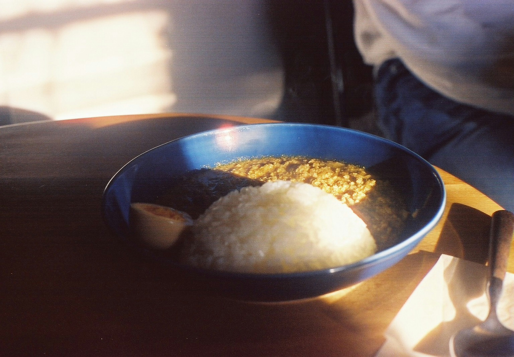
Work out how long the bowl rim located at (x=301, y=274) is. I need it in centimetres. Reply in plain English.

I'd guess 18.4 cm.

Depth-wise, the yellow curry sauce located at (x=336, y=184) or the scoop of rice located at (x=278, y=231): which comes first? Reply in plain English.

The scoop of rice, it seems.

